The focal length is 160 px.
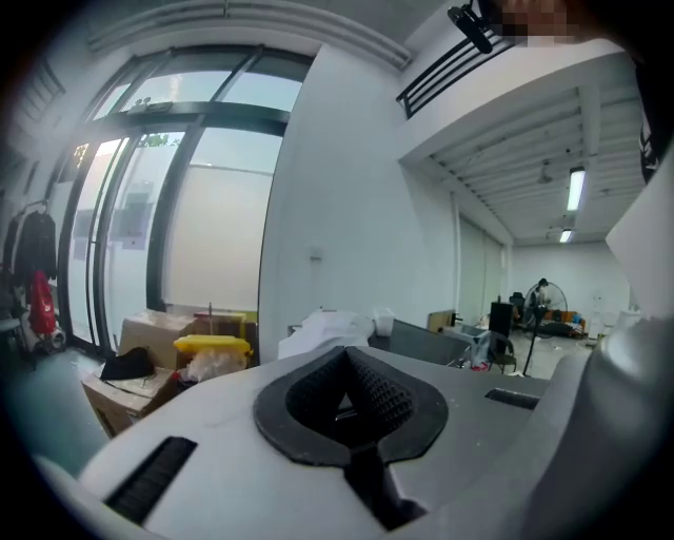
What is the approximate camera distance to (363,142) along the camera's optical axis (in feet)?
4.301

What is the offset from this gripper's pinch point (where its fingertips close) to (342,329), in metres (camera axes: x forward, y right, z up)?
(0.342, -0.003, -0.126)

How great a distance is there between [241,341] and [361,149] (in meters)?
1.770

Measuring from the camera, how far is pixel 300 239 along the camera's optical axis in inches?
42.87

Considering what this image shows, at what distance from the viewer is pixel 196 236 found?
103.3cm

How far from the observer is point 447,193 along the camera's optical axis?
190.2cm

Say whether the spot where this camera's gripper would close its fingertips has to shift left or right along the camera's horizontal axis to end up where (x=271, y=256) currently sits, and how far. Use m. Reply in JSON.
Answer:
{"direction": "left", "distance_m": 0.471}

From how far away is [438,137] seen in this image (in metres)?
1.080

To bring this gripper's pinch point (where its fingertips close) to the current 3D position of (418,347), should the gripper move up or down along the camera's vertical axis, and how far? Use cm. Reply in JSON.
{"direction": "down", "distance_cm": 22.1}

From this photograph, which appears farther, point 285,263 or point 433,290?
point 433,290

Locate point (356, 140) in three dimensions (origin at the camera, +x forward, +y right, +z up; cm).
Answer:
(127.7, 14.5, 121.8)

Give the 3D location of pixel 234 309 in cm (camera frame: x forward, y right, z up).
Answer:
(116.1, -88.8, -34.0)

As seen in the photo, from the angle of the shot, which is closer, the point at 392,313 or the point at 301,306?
the point at 392,313

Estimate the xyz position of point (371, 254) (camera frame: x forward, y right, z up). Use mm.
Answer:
(1325, 253, 118)

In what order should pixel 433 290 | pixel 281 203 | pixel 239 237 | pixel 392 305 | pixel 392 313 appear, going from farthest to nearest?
pixel 433 290, pixel 392 305, pixel 239 237, pixel 281 203, pixel 392 313

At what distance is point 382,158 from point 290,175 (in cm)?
97.2

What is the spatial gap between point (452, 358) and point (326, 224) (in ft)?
3.548

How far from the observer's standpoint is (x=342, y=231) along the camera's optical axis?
48.02 inches

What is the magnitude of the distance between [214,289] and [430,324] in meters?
2.164

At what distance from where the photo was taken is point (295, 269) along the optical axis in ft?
3.526

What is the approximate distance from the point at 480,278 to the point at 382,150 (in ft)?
10.085

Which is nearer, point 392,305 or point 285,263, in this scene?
point 285,263

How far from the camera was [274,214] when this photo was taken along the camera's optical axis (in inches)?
39.68

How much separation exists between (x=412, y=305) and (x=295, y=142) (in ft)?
5.990

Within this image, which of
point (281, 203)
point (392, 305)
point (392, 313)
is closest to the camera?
point (392, 313)

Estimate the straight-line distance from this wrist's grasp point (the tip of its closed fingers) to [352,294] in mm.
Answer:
1155

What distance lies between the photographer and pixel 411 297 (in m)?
1.533
